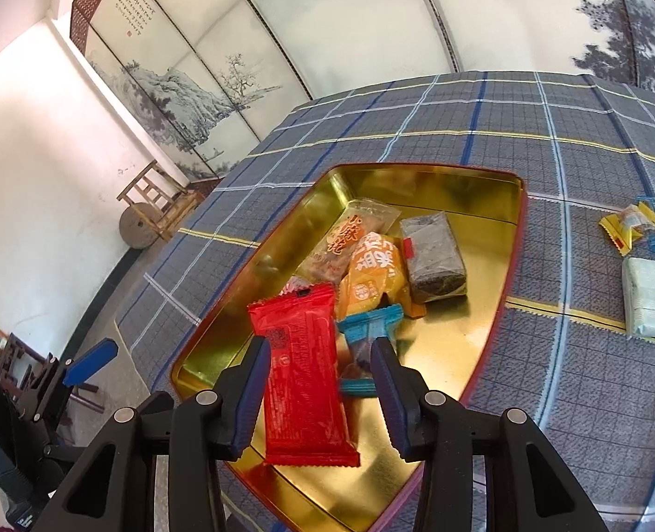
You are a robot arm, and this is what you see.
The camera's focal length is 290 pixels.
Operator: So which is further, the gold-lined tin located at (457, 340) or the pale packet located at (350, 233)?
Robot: pale packet
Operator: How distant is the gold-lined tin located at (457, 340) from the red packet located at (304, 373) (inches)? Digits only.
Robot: 3.7
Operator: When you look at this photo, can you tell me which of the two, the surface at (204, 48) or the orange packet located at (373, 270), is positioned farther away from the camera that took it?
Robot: surface at (204, 48)
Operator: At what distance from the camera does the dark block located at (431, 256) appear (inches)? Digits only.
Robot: 6.6
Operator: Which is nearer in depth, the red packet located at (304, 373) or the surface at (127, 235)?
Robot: red packet located at (304, 373)
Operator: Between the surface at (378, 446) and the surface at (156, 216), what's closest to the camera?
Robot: surface at (378, 446)
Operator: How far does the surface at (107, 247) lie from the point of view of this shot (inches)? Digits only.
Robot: 88.9
